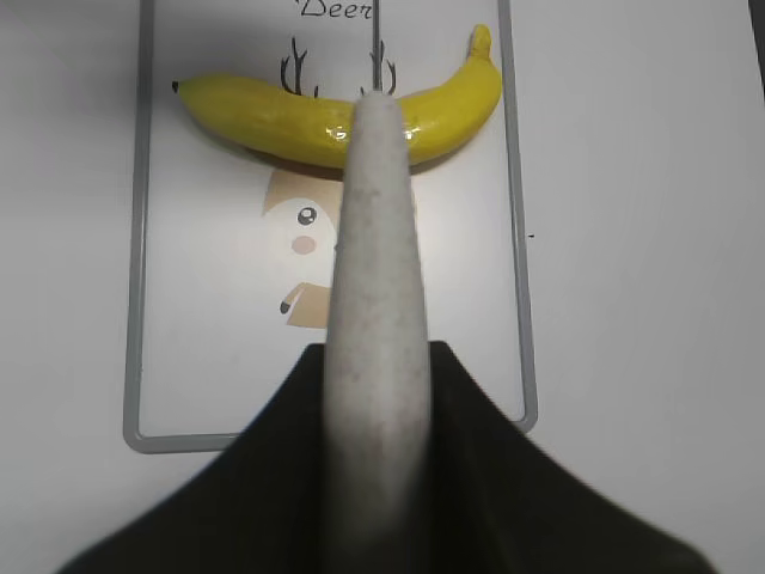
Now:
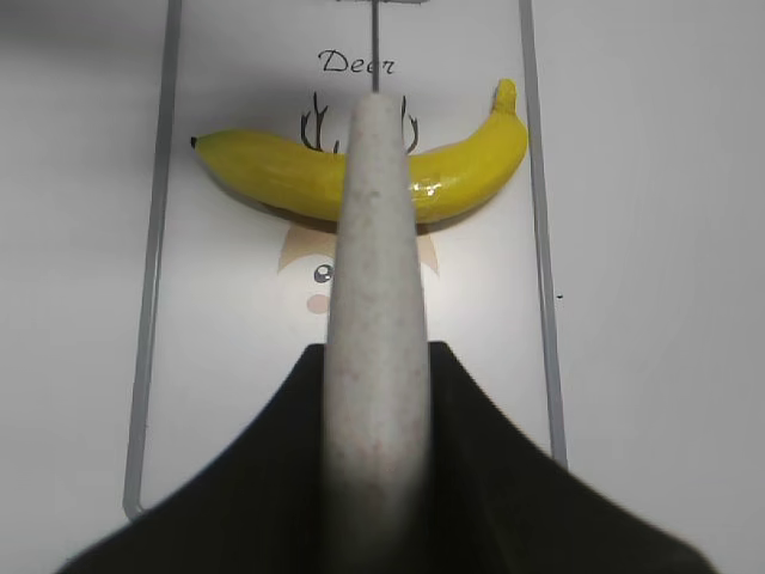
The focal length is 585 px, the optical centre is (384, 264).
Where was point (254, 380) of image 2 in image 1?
[242, 318]
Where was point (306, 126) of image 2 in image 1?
[285, 70]
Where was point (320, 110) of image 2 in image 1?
[300, 55]
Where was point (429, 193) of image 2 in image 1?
[408, 136]
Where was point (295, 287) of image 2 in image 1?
[280, 229]
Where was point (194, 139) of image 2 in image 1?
[175, 83]
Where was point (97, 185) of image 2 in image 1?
[79, 130]
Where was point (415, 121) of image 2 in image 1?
[393, 66]
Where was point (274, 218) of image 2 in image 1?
[257, 162]
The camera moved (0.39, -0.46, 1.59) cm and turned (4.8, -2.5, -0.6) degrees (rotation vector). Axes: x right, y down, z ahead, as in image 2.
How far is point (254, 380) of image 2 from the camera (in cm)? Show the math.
In image 1: (242, 318)
Lens distortion: small
With the camera's turn undone = (242, 318) rotated by (-4.8, 2.5, 0.6) degrees = (267, 366)
Parallax in y = 366 - 380 = -14 px
Pixels from centre = 366 - 264 = 102 px
Depth = (focal length × move down - pixels from centre × move ahead) / parallax = (585 × (-0.46) - 102 × 1.59) / (-14) = (-269.1 - 162.18) / (-14) = -431.28 / (-14) = 30.8 cm
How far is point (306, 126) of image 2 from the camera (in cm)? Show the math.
In image 1: (285, 70)
Lens distortion: small
With the camera's turn undone = (285, 70) rotated by (-4.8, 2.5, 0.6) degrees = (315, 123)
Parallax in x = 315 - 306 = 9 px, too small to triangulate
Estimated depth ≈ 34.5 cm
